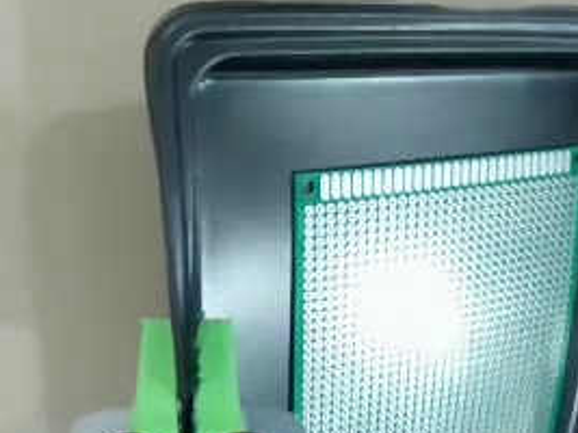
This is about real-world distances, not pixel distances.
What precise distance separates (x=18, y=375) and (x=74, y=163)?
5.2 centimetres

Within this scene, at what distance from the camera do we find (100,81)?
0.510 ft

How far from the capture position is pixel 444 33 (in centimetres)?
13.6

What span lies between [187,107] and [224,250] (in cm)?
4.4

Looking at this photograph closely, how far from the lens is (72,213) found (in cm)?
16.2

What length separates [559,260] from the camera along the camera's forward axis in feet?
0.616

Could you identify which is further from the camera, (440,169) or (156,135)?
(440,169)

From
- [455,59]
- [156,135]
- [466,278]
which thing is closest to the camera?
[156,135]

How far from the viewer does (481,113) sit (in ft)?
0.556

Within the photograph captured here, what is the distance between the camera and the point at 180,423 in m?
0.124

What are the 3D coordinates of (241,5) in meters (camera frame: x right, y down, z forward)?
(-0.007, -0.034, 0.123)

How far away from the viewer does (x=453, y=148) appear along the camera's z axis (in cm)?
17.0

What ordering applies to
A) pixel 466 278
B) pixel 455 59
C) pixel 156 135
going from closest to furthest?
pixel 156 135, pixel 455 59, pixel 466 278

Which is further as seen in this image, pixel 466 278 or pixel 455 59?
pixel 466 278

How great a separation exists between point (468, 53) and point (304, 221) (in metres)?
0.049

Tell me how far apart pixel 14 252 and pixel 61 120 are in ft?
0.102

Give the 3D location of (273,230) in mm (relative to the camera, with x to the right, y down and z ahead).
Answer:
(-3, 3, 162)

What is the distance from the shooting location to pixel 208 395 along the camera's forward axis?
4.93 inches

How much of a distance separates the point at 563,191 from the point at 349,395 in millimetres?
70

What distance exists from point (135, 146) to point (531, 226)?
3.73 inches

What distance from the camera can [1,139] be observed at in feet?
0.502

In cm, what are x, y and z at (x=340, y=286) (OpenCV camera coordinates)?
(1.2, 1.6, 17.1)
